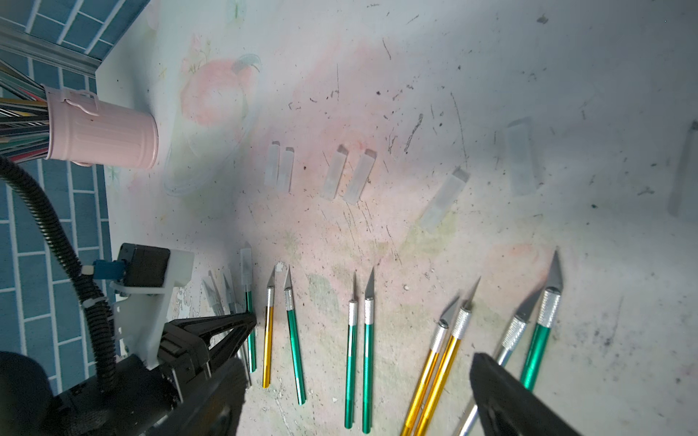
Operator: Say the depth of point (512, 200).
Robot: 15.9 centimeters
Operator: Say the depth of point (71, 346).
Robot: 54.0 centimeters
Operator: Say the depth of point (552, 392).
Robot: 15.4 centimeters
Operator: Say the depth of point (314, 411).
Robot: 26.2 centimeters
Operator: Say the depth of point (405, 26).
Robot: 19.0 centimeters
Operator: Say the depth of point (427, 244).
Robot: 18.9 centimeters
